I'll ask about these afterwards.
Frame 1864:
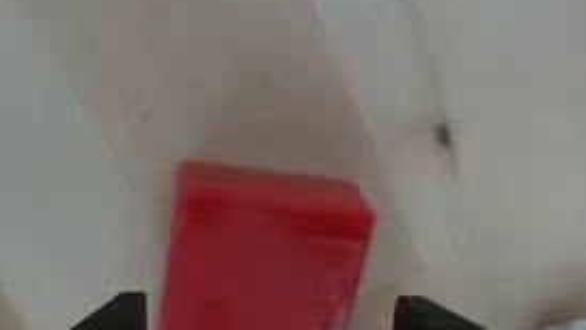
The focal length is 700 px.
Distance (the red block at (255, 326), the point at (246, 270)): 0.5 inches
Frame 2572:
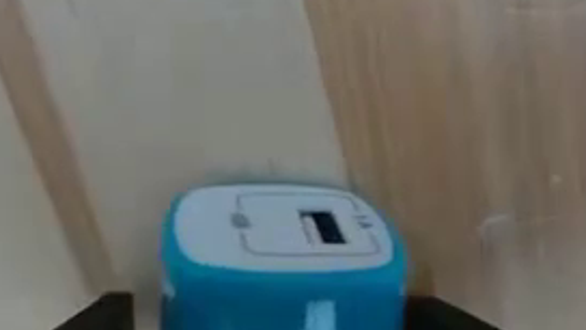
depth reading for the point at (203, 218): 3.2 inches
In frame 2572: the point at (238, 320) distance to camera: 2.8 inches
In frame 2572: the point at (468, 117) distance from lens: 3.6 inches
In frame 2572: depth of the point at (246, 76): 3.5 inches
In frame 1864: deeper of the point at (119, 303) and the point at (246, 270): the point at (246, 270)
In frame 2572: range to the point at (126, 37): 3.4 inches
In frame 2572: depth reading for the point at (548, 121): 3.6 inches
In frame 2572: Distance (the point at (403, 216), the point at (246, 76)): 1.1 inches
